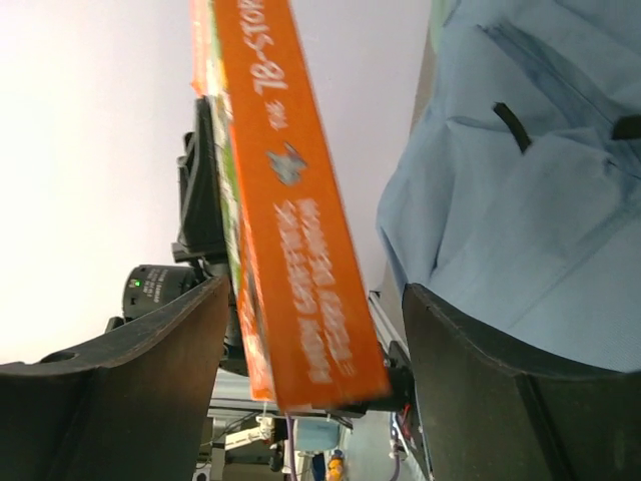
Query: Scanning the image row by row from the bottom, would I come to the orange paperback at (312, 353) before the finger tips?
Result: Yes.
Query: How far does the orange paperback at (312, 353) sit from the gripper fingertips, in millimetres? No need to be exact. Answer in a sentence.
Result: The gap from the gripper tips to the orange paperback at (312, 353) is around 72 mm.
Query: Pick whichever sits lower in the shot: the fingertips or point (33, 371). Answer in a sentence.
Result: Point (33, 371) is lower in the shot.
